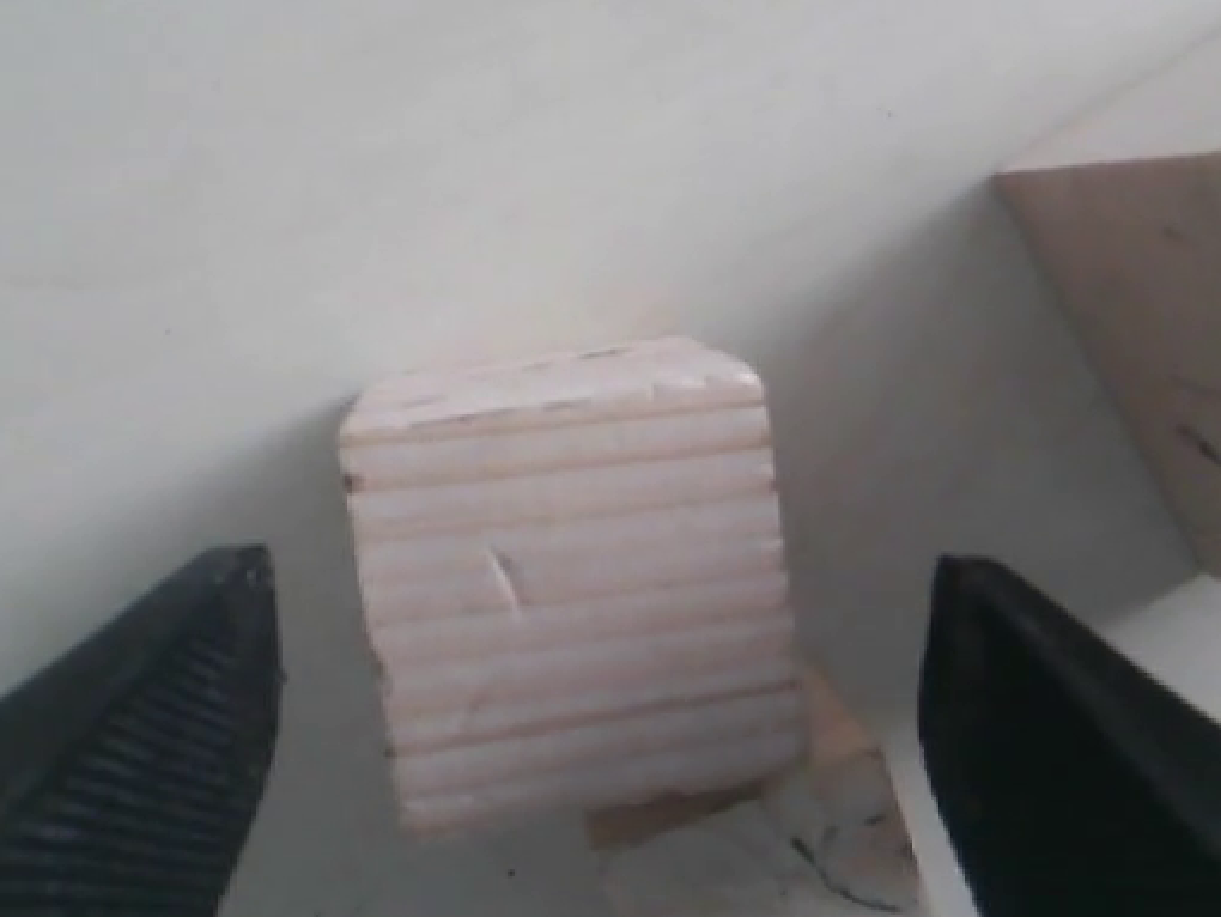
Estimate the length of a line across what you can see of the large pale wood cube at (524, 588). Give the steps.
Actual size ≈ 4.9 cm
Edges: (364, 611), (781, 553)
Apparent size = √((781 - 364)² + (611 - 553)²) = 421 px
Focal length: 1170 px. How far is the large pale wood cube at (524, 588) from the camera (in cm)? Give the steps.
Distance = focal length · actual size / apparent size = 1170 · 4.9 / 421 = 13.6 cm
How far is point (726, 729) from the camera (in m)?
0.141
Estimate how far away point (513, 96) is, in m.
0.181
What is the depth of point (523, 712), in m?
0.137
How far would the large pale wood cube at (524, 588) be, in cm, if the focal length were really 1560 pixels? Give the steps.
Distance = focal length · actual size / apparent size = 1560 · 4.9 / 421 = 18.2 cm
